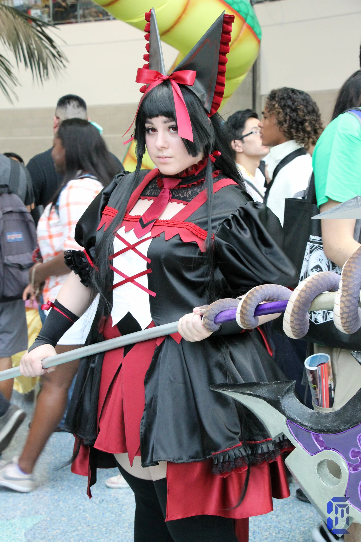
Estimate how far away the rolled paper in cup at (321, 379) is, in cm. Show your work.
Edges: (316, 353), (324, 411)
Actual span ≈ 13.3 cm
Span in the image = √((324 − 316)² + (411 − 353)²) = 59 px
Focal length ≈ 1060 px
Depth = focal length × actual span ÷ span in the image = 1060 × 13.3 ÷ 59 = 238.9 cm
